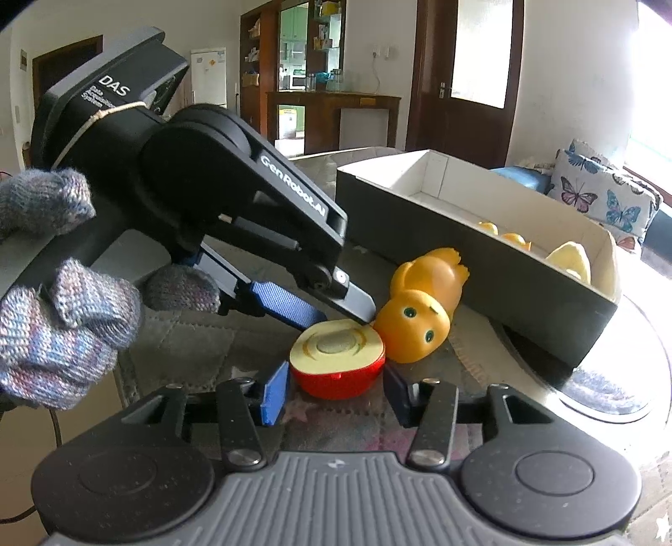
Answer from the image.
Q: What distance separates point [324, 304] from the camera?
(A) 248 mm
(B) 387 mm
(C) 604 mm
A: (A) 248 mm
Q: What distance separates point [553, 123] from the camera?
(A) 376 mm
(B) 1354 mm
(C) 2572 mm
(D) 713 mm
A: (B) 1354 mm
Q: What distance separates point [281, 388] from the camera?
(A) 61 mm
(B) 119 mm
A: (B) 119 mm
